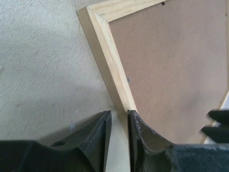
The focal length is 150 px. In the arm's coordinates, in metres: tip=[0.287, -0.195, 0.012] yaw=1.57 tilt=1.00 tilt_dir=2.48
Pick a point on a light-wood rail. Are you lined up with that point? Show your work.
Light-wood rail: pixel (110, 61)
Going straight down, the gripper lands at: (118, 113)
Gap right in the image ~ -0.014 m
Gap up in the image ~ 0.049 m
Image right, in the arm's axes = (cos(yaw), sin(yaw)) = (cos(1.57), sin(1.57)) = (0.001, 1.000)
Image up, in the arm's axes = (-sin(yaw), cos(yaw)) = (-1.000, 0.001)
Move = gap right * image right + gap up * image up = -0.014 * (0.001, 1.000) + 0.049 * (-1.000, 0.001) = (-0.049, -0.014) m
Target = tip + move = (0.287, -0.195) + (-0.049, -0.014) = (0.238, -0.209) m
Length of the move = sqrt((-0.049)**2 + (-0.014)**2) = 0.051 m
Lined up (within 0.02 m)? 0.051 >= 0.02, so no
